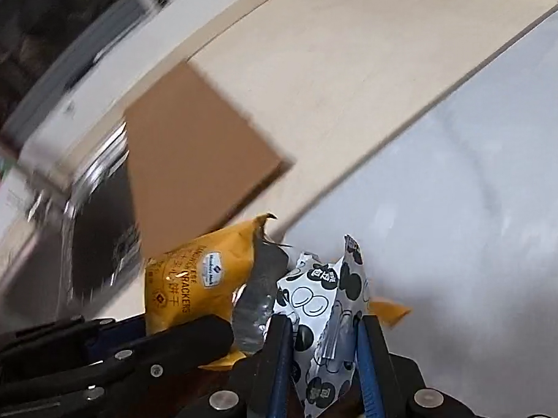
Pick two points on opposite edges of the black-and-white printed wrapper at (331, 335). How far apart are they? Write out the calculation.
Physical size ≈ 4.9 cm
Edge pixels: (309, 253), (347, 391)
Size in the image = √((347 − 309)² + (391 − 253)²) = 143 px
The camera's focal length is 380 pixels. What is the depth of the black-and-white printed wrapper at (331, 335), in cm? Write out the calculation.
Distance from the camera = focal length × physical size ÷ size in the image = 380 × 4.9 ÷ 143 = 13.0 cm
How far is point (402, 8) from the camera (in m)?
0.396
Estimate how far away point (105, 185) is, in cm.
57.2
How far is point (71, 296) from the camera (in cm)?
43.6
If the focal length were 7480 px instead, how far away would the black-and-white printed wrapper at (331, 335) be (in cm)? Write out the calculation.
Distance from the camera = focal length × physical size ÷ size in the image = 7480 × 4.9 ÷ 143 = 256.3 cm
